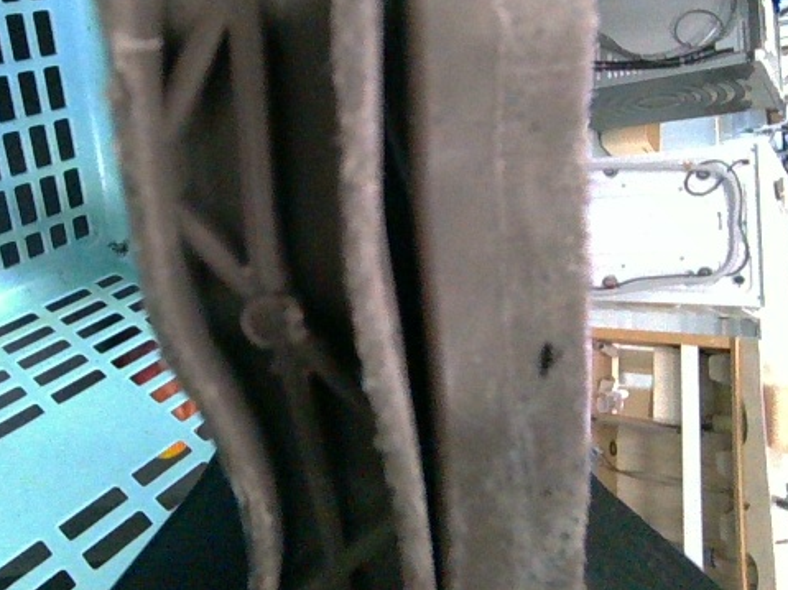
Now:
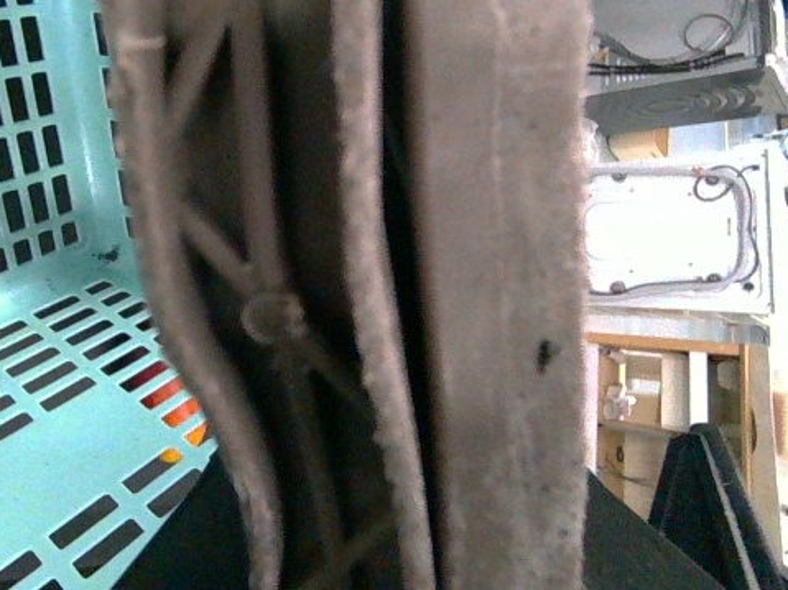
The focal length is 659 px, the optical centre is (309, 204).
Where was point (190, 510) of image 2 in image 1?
on the gripper
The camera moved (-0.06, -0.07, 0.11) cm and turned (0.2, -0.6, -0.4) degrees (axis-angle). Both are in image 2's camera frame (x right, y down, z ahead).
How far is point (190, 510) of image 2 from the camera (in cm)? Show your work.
Same point in image 1: it moves with the camera, so can't triangulate
Depth by eye ≈ 6.2 cm
